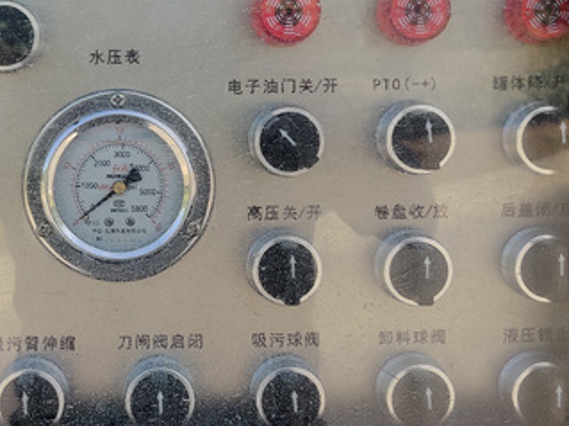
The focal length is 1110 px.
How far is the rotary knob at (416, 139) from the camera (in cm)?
47.6
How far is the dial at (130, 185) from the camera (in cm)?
48.1
